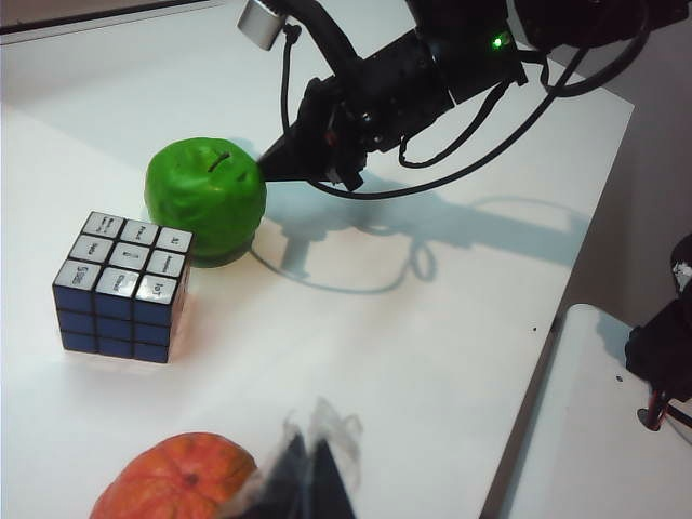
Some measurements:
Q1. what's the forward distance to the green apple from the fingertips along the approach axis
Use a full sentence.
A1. Depth-wise, along the approach, the green apple lies in front of the fingers by 221mm.

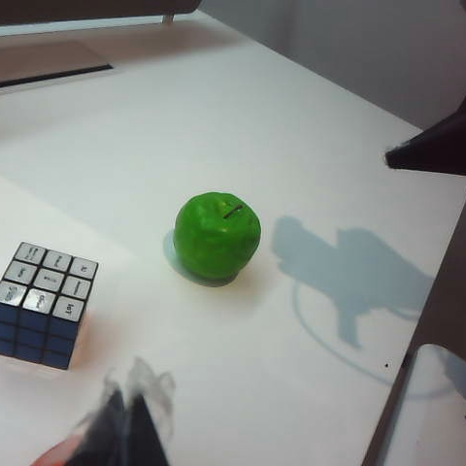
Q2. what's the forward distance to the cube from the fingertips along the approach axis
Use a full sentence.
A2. Depth-wise, along the approach, the cube lies in front of the fingers by 162mm.

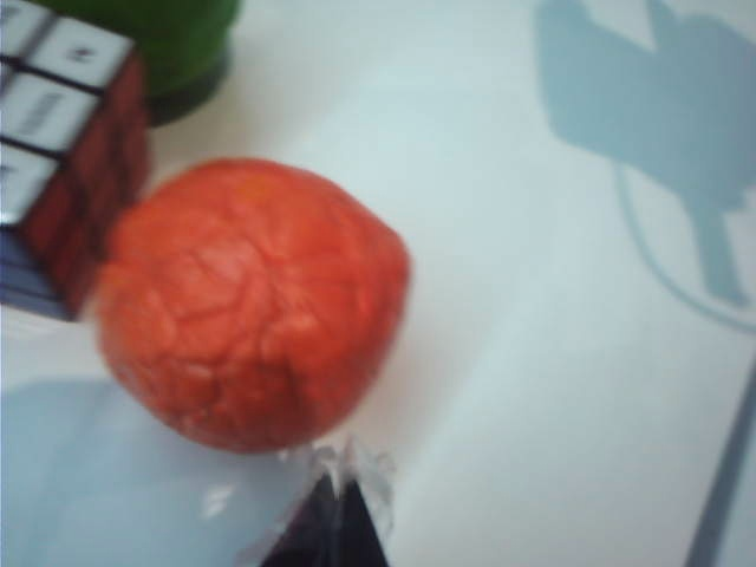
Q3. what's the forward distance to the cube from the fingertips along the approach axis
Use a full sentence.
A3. Depth-wise, along the approach, the cube lies in front of the fingers by 49mm.

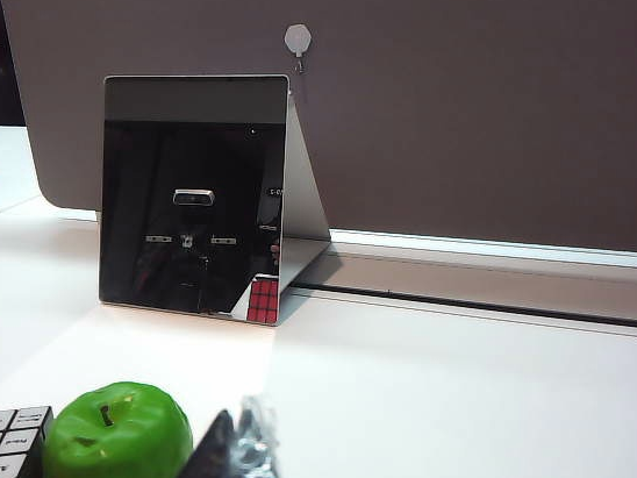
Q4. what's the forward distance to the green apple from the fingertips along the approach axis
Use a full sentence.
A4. Depth-wise, along the approach, the green apple lies in front of the fingers by 104mm.

